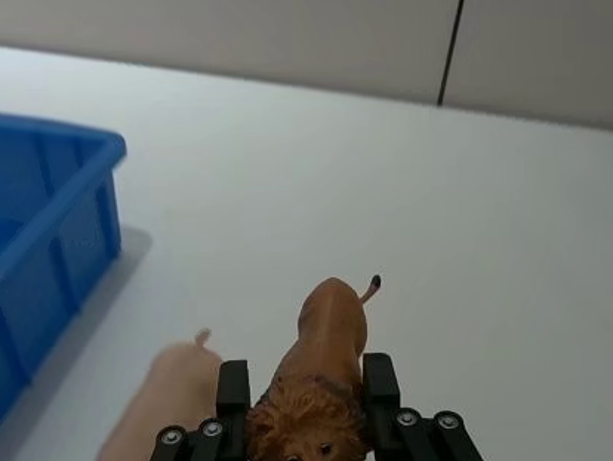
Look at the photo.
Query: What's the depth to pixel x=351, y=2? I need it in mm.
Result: Approximately 495 millimeters.
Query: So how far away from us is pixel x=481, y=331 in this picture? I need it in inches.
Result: I'd estimate 12.8 inches.
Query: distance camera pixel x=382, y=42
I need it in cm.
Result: Approximately 51.0 centimeters.
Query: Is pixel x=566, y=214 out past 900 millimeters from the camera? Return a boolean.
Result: False
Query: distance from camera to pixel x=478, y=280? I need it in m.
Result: I'd say 0.356 meters.
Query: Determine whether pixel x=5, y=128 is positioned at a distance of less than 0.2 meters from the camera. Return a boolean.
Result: False
